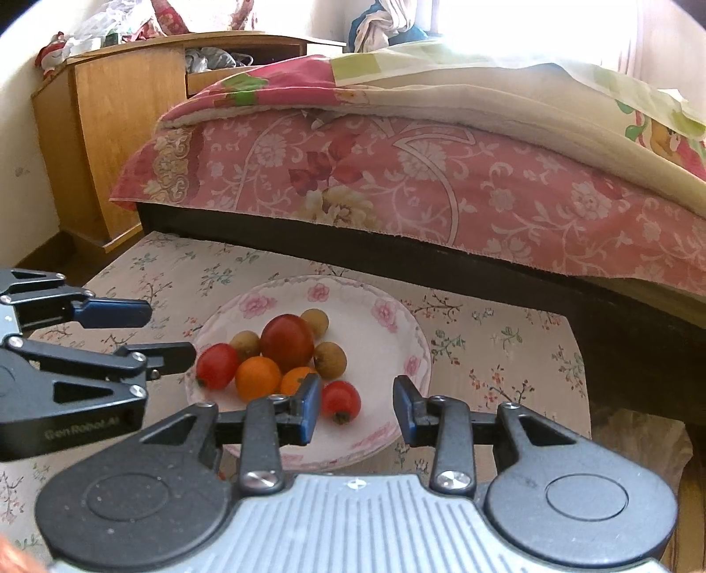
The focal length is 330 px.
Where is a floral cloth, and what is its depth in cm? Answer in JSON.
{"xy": [493, 353], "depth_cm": 27.1}
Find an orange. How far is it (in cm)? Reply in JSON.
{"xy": [258, 377], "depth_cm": 21.6}
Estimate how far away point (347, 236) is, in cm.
33.5
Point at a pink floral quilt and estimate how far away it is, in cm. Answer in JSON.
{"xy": [469, 190], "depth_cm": 27.2}
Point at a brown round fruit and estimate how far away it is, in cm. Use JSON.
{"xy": [329, 357], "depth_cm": 23.7}
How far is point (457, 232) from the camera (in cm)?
29.0
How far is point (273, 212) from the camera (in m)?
0.346
